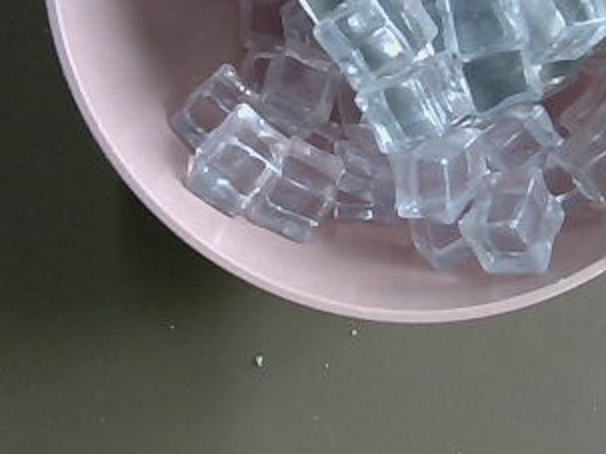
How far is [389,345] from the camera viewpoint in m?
0.348

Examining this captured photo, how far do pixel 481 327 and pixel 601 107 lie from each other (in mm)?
107

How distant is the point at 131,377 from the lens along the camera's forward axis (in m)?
0.355

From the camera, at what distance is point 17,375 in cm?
35.8

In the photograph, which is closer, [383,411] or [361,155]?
[361,155]

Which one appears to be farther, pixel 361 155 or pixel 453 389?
pixel 453 389

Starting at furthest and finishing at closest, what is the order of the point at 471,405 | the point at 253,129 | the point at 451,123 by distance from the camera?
the point at 471,405 > the point at 253,129 > the point at 451,123

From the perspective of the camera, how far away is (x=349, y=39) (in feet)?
0.838

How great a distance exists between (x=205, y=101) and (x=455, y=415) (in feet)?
0.496

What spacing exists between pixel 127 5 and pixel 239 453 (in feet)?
0.558

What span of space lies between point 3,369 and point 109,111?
0.462ft

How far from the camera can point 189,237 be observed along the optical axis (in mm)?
257

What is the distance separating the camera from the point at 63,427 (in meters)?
0.358

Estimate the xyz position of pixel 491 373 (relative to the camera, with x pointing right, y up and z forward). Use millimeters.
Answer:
(71, -55, 346)

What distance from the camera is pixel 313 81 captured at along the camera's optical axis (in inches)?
11.38

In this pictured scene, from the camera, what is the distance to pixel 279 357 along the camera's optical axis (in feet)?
1.151

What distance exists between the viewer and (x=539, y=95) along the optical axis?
0.267 metres

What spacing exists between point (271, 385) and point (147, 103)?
122mm

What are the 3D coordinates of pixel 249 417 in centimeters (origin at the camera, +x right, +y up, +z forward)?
(-2.0, -7.2, 35.3)

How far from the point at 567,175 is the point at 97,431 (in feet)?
0.660

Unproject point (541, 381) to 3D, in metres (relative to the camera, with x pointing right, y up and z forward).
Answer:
(0.090, -0.058, 0.345)

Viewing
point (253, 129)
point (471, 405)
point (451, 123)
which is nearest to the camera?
point (451, 123)

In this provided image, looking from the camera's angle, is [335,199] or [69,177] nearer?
[335,199]
